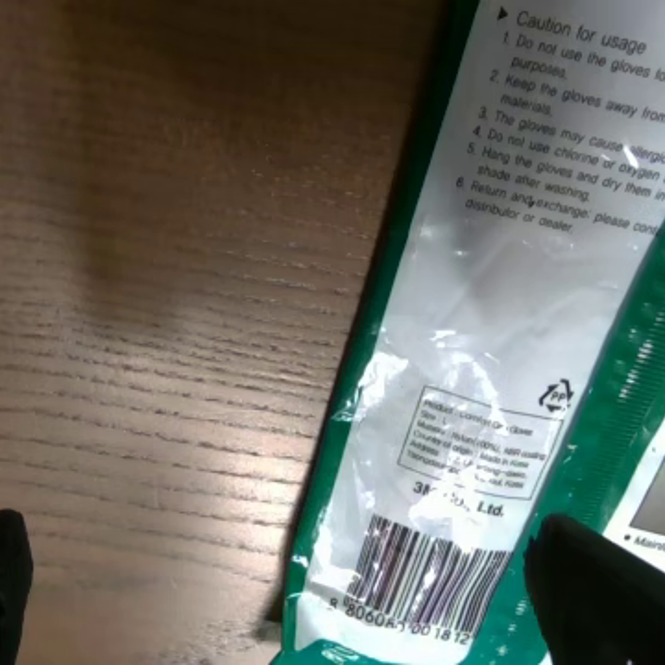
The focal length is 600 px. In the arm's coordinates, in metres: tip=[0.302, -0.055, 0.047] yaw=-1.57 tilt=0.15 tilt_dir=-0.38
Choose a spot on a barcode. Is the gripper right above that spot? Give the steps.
Barcode: at (425, 582)
Going straight down, the gripper lands at: (259, 403)
Offset right in the image ≈ 0.041 m
Offset up in the image ≈ -0.045 m
Image right, in the arm's axes = (cos(yaw), sin(yaw)) = (cos(-1.57), sin(-1.57)) = (0.001, -1.000)
Image up, in the arm's axes = (-sin(yaw), cos(yaw)) = (1.000, 0.001)
Move = offset right × image right + offset up × image up = 0.041 × (0.001, -1.000) + (-0.045) × (1.000, 0.001) = (-0.045, -0.041) m
Target = tip + move = (0.302, -0.055) + (-0.045, -0.041) = (0.257, -0.096) m
Distance to move = √((-0.045)² + (-0.041)²) = 0.061 m
Lined up (within 0.02 m)? 0.061 ≥ 0.02, so no
